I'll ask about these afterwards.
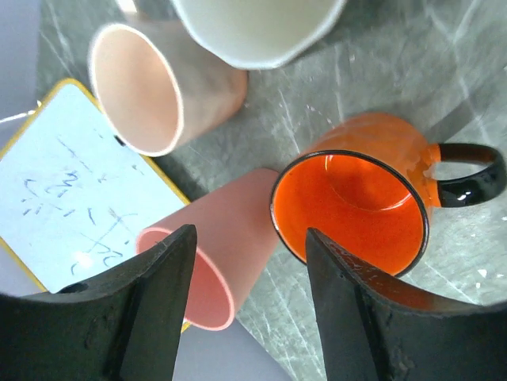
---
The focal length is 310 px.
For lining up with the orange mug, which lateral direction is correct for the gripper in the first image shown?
Right

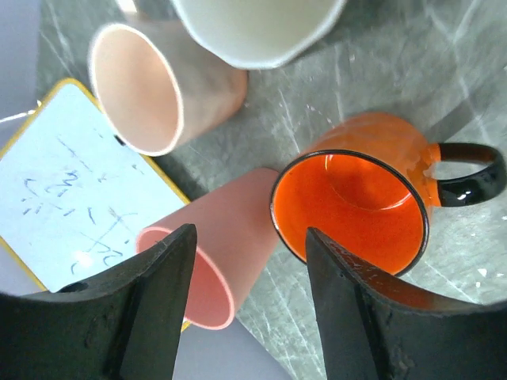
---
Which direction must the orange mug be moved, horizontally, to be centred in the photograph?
Left

